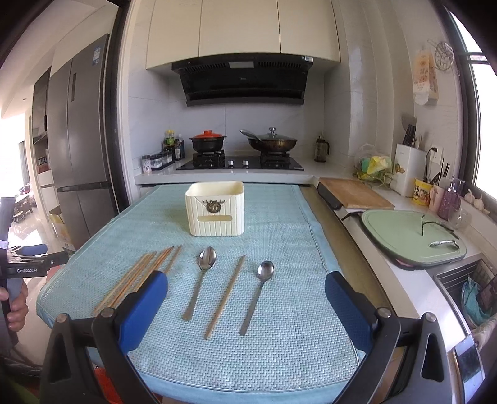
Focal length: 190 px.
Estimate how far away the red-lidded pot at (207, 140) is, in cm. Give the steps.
Actual span ~ 21.3 cm
Edges: (191, 142), (224, 139)
Span in pixels = sqrt((224 - 191)**2 + (142 - 139)**2) = 33 px
Depth = focal length * actual span / span in pixels = 190 * 21.3 / 33 = 122.6 cm
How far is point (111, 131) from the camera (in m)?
0.805
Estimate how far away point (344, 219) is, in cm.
53.9
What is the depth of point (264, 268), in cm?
39.2
